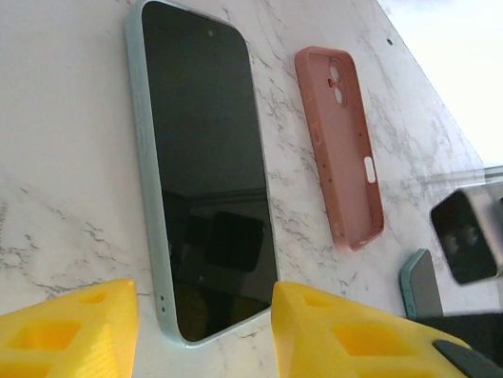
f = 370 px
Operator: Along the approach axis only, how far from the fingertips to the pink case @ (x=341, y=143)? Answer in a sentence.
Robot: Along the tool axis, the pink case @ (x=341, y=143) sits beyond the tool tip by 19.9 centimeters.
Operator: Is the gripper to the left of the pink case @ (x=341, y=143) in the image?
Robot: yes
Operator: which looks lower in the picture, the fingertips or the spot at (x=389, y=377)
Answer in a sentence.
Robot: In the picture, the spot at (x=389, y=377) appears lower than the fingertips.
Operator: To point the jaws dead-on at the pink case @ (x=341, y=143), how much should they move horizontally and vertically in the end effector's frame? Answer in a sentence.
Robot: Aligning the claw with the pink case @ (x=341, y=143) in the gripper's frame takes 10.3 centimeters right and 4.1 centimeters down.
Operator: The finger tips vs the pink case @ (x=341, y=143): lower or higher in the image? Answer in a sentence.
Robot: The finger tips are lower in the image.
